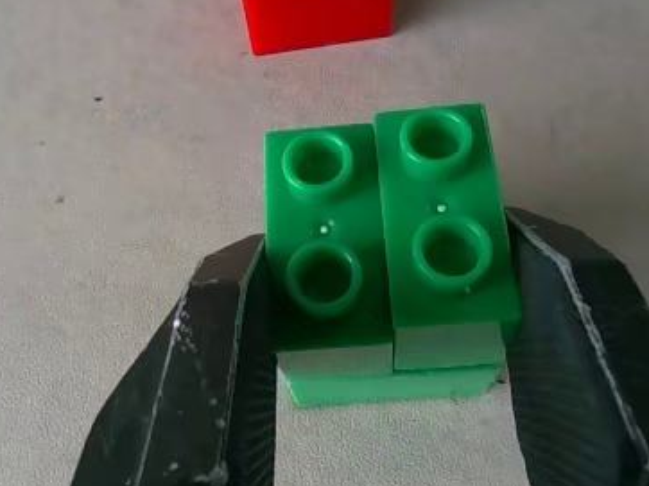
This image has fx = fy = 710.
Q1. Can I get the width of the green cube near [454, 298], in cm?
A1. Approximately 1.6 centimeters.

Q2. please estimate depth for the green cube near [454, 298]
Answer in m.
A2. Approximately 0.092 meters.

